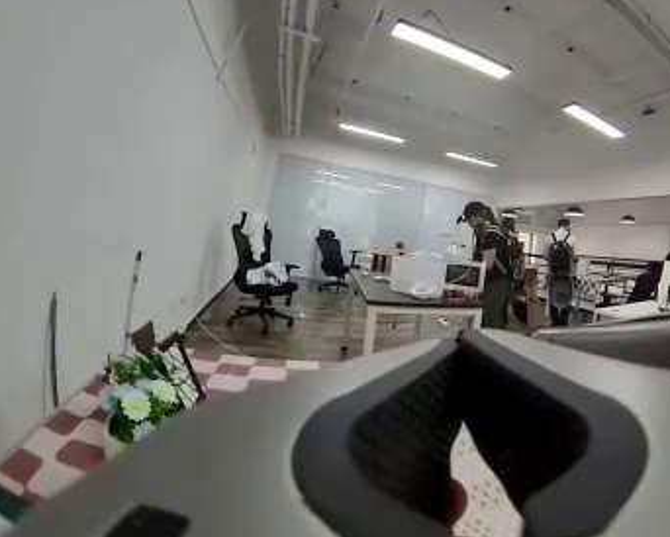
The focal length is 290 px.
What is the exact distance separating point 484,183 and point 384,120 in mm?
2164

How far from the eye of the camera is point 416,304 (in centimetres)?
179.1

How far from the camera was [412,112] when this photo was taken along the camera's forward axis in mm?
4636

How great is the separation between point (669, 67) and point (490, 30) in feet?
7.005

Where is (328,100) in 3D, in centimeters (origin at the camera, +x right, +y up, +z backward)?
(-28.6, 287.3, -480.7)

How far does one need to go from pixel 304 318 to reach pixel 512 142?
4601mm

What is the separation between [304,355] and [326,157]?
3.444 metres

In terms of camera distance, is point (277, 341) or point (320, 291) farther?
point (320, 291)

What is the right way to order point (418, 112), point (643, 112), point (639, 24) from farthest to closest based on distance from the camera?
1. point (418, 112)
2. point (643, 112)
3. point (639, 24)

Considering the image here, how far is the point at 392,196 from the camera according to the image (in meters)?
4.942

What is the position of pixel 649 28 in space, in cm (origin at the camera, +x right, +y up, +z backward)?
(245.5, 192.2, -94.2)

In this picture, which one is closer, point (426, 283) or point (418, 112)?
point (426, 283)

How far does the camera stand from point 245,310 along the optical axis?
3.295m

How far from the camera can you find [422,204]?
4912 mm

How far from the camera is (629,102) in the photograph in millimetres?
2110

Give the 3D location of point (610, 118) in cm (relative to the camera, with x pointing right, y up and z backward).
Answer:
(390.0, 206.6, -264.3)

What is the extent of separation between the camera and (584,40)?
1.607 m

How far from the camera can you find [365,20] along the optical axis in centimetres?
273.3

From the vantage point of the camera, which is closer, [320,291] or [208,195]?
[208,195]

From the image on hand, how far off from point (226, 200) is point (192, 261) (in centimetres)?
94.2

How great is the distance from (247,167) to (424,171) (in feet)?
9.416

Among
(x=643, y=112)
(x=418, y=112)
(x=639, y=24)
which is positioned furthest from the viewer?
(x=418, y=112)

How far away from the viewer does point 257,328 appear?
3.040 meters
